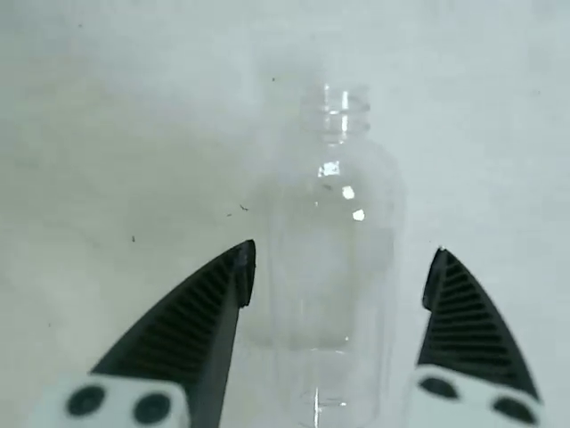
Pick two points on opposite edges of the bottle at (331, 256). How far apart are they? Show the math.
Real size: about 4.9 cm
Endpoints: (270, 255), (394, 258)
Apparent size = sqrt((394 - 270)^2 + (258 - 255)^2) = 124 px
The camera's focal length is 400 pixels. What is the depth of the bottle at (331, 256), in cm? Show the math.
Distance from the camera = focal length * real size / apparent size = 400 * 4.9 / 124 = 15.8 cm
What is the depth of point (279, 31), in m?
0.134
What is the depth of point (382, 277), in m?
0.163
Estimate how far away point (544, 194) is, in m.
0.153
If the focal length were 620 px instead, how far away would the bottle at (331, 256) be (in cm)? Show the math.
Distance from the camera = focal length * real size / apparent size = 620 * 4.9 / 124 = 24.5 cm
